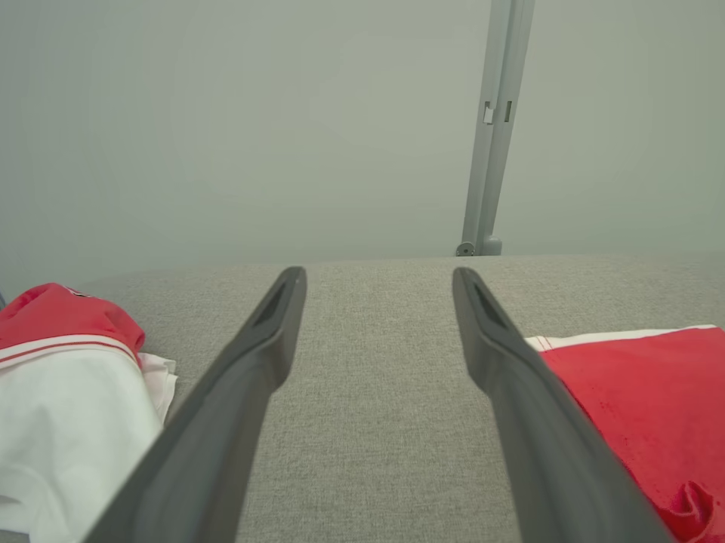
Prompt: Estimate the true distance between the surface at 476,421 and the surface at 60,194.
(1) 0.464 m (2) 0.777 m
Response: (2) 0.777 m

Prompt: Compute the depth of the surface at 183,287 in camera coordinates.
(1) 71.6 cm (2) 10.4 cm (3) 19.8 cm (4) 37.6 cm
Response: (4) 37.6 cm

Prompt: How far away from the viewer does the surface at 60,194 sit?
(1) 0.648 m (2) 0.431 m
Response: (1) 0.648 m

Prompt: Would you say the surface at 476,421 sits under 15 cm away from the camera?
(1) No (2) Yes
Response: (1) No

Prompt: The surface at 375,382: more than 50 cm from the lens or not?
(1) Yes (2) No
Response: (2) No

